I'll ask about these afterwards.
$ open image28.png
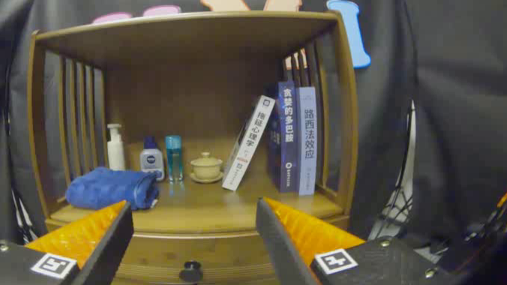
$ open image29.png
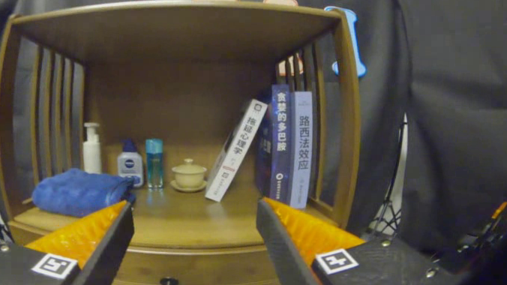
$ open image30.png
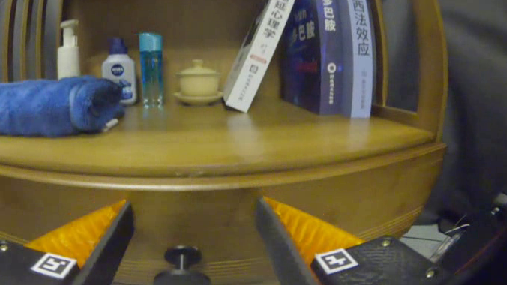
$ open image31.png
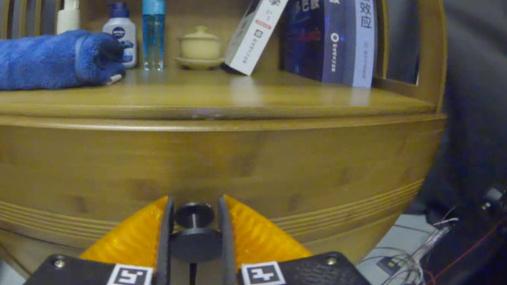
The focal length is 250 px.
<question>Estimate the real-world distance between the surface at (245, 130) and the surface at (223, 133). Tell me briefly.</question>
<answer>I'd say 0.5 inches.</answer>
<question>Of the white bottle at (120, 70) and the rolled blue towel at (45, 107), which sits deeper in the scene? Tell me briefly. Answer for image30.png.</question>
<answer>The white bottle, I'd say.</answer>
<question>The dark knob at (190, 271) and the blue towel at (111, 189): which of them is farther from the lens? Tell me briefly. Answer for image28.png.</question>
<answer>The farther one is the blue towel.</answer>
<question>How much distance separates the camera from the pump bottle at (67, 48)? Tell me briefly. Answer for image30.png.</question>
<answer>Around 11.9 inches.</answer>
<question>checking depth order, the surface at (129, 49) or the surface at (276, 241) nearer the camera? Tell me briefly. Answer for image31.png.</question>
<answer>The closer one is the surface at (276, 241).</answer>
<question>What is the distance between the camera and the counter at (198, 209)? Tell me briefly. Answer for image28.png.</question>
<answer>The depth is 17.2 inches.</answer>
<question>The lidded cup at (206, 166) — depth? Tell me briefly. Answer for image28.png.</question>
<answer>About 22.9 inches.</answer>
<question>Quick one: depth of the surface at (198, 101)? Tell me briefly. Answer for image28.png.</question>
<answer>Approximately 26.3 inches.</answer>
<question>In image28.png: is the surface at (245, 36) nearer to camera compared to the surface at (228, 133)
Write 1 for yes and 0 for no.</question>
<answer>1</answer>
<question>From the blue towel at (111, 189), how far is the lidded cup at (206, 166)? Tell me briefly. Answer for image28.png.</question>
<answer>About 9.6 inches, straight-line.</answer>
